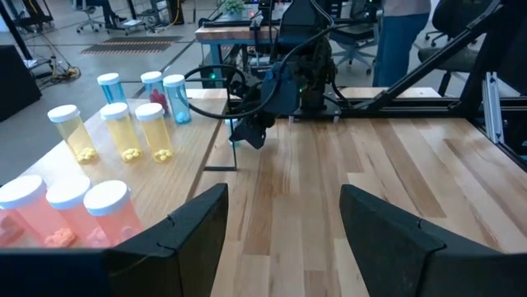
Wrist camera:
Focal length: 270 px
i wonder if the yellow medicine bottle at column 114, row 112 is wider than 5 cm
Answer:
No
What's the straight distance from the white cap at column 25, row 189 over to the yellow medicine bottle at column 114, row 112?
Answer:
Around 113 mm, point to point.
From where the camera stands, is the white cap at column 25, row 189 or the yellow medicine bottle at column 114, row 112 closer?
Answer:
I'd say the white cap.
